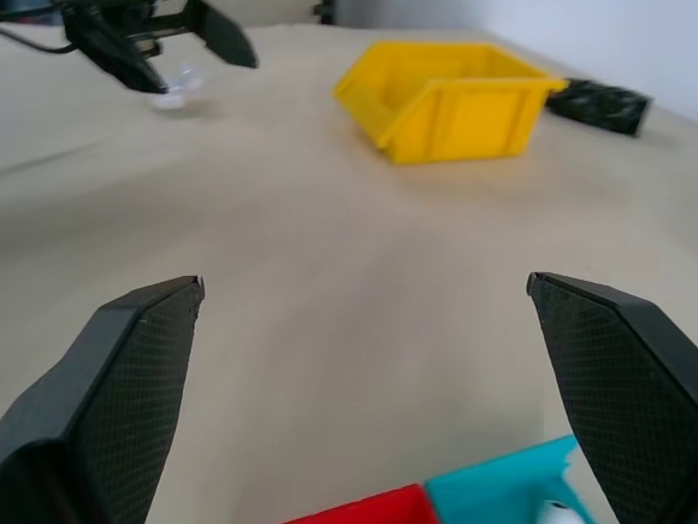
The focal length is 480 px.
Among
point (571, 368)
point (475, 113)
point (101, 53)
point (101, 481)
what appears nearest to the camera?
point (101, 481)

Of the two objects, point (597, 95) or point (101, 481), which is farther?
point (597, 95)

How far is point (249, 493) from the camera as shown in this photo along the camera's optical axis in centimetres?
18.6

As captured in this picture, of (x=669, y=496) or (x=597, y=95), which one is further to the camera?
(x=597, y=95)

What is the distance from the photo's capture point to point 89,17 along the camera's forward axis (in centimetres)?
28.5

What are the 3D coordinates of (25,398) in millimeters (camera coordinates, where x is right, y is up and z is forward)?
(-43, -18, 61)

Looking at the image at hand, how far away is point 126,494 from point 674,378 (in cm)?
7.6

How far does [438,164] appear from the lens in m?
0.444

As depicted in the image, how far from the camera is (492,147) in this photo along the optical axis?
45.0 centimetres

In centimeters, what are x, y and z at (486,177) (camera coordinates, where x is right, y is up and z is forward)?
(12.6, 7.7, 43.5)

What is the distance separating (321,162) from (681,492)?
1.269 ft

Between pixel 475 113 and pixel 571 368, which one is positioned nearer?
pixel 571 368

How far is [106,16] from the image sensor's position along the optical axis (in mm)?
293

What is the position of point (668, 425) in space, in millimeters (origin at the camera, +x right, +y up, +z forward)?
(42, -22, 62)

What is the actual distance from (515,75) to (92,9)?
37.4 centimetres

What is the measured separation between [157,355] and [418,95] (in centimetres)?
34.8

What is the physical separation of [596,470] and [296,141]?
41.0cm

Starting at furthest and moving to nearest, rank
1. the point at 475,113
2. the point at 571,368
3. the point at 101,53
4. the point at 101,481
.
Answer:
the point at 475,113
the point at 101,53
the point at 571,368
the point at 101,481

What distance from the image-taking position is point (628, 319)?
0.073m

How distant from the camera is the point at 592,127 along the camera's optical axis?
0.572m

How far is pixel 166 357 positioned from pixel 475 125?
396 millimetres

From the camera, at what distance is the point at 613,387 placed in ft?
0.240

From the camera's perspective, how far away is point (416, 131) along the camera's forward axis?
1.324 feet
